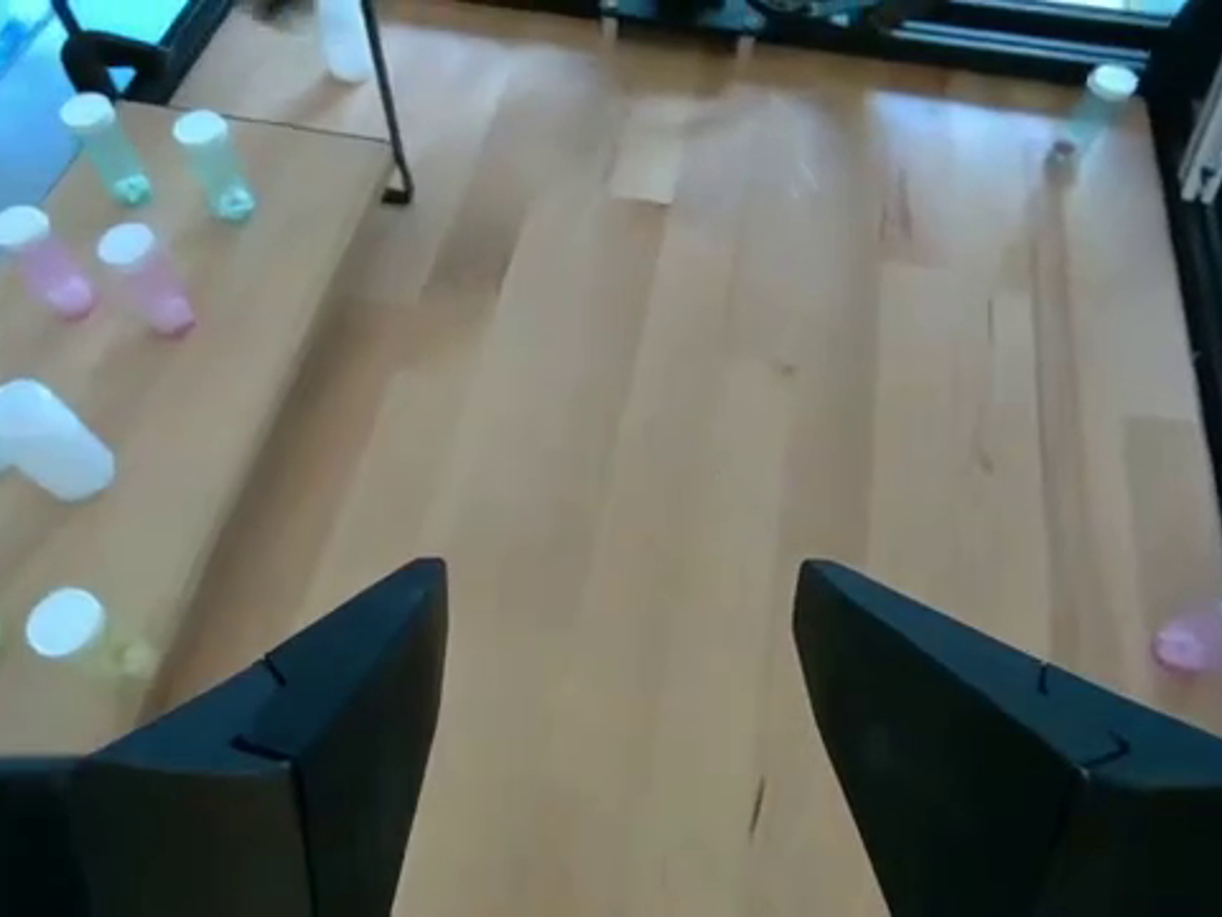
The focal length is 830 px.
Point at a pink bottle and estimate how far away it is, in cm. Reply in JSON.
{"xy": [19, 227], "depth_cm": 40.9}
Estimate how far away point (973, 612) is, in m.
0.423
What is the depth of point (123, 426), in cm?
42.3
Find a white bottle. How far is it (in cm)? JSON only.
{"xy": [59, 454], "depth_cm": 37.3}
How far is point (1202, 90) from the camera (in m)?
0.584
